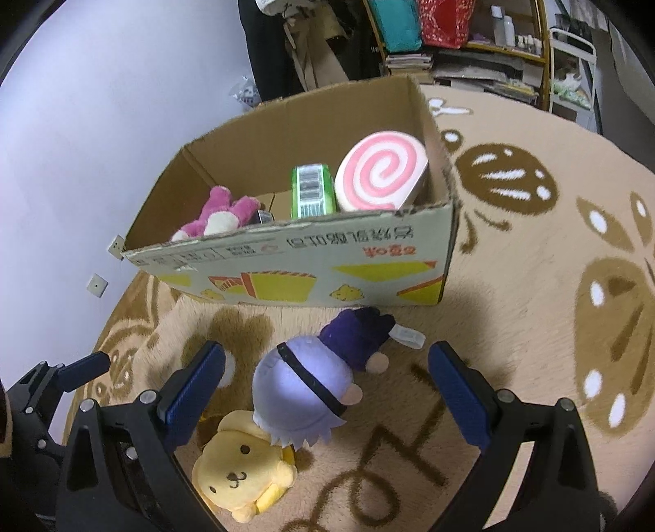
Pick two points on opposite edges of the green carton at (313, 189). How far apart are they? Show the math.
Real size ≈ 2.8 cm
Endpoints: (292, 193), (333, 187)
Size in pixels = √((333 - 292)² + (193 - 187)²) = 41 px
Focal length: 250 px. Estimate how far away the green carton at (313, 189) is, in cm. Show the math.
Distance = focal length · real size / size in pixels = 250 · 2.8 / 41 = 17.1 cm
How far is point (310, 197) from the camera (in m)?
0.16
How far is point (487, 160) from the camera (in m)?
0.21
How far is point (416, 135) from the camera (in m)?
0.18
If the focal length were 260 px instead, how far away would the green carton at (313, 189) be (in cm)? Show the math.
Distance = focal length · real size / size in pixels = 260 · 2.8 / 41 = 17.8 cm
